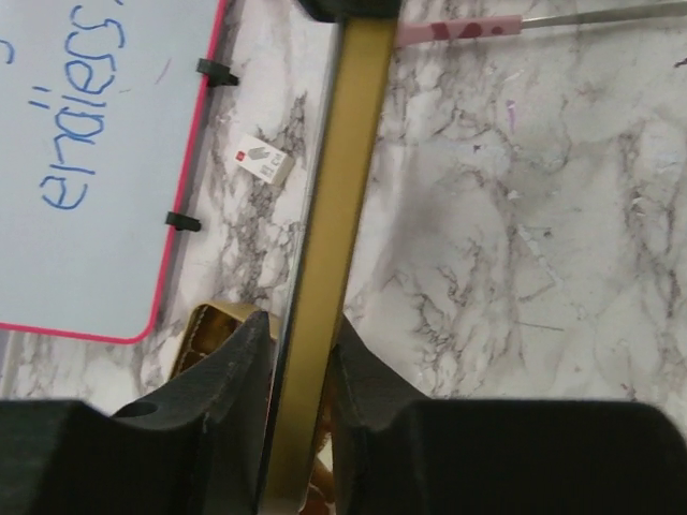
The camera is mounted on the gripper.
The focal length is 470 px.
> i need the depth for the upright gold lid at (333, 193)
9.7 centimeters
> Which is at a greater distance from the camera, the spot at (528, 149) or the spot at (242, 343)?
the spot at (528, 149)
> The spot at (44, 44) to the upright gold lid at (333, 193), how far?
43.1 centimeters
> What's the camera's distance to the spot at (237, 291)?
43.9 centimeters
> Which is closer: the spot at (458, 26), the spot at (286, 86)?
the spot at (458, 26)
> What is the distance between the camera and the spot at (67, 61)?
40.1 centimeters
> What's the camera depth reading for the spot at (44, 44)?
39.3 centimeters
